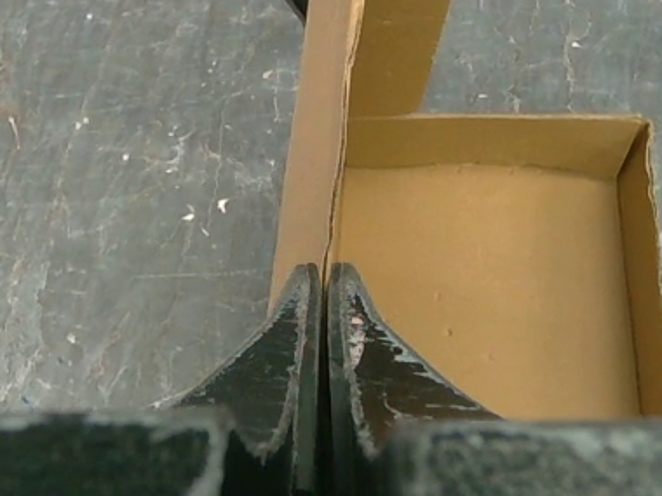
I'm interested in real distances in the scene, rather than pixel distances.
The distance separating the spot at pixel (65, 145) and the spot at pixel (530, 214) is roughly 345 millimeters.
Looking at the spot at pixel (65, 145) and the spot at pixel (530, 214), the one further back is the spot at pixel (65, 145).
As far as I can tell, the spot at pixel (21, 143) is 520 millimeters from the camera.
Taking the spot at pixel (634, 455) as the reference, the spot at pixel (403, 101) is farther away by 346 millimeters.
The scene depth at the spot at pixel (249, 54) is 520 millimeters.
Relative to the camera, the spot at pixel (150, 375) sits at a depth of 437 millimeters.
